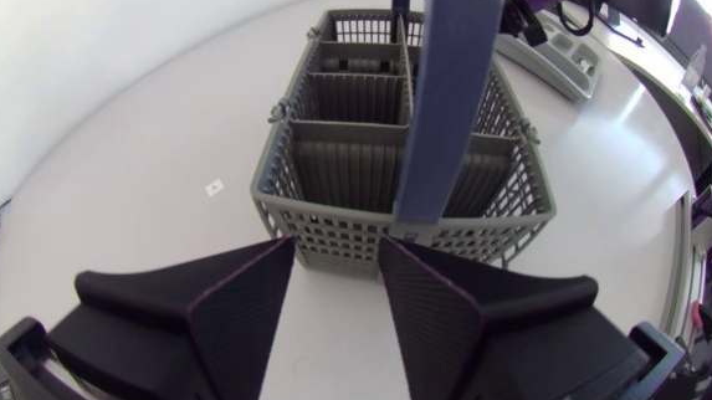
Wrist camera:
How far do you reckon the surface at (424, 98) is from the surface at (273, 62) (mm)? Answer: My estimate is 388 millimeters.
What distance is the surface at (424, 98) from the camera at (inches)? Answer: The surface at (424, 98) sits about 2.7 inches away.
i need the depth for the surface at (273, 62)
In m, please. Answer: 0.381 meters from the camera.
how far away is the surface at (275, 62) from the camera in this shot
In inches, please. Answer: Its depth is about 15.0 inches.
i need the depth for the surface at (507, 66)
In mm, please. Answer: Roughly 380 millimeters from the viewpoint.
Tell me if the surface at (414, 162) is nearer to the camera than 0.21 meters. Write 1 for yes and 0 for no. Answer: 1
